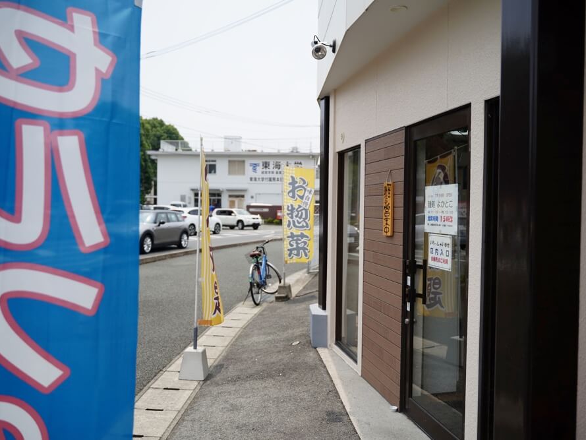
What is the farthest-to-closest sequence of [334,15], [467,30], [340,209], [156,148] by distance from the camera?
[156,148], [340,209], [334,15], [467,30]

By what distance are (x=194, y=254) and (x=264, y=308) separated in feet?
29.9

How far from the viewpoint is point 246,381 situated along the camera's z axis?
5.18 metres

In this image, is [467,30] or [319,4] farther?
[319,4]

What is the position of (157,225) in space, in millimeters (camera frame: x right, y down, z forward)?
(-4867, 213, 17544)

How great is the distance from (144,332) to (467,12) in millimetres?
6107

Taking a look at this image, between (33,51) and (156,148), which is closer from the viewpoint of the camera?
(33,51)

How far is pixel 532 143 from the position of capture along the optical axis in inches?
78.0

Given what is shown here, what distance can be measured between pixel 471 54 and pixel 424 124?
81 cm

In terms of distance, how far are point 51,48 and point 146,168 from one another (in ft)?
163

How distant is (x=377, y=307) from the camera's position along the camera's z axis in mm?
4727

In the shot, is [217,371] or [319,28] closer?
[217,371]

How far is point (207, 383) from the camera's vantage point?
17.0ft

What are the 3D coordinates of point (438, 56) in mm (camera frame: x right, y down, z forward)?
(1077, -1208, 3598)

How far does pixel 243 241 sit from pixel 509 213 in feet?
69.1

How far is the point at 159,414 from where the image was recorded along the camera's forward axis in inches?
172

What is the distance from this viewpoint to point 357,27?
3908mm

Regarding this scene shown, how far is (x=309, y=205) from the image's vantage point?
10.2m

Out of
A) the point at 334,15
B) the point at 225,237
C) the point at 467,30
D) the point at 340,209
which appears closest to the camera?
the point at 467,30

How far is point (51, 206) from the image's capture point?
147 cm

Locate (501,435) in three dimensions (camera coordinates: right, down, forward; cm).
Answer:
(92, 95, 214)

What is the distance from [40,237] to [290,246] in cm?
881

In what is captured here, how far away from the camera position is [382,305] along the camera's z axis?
4571 millimetres
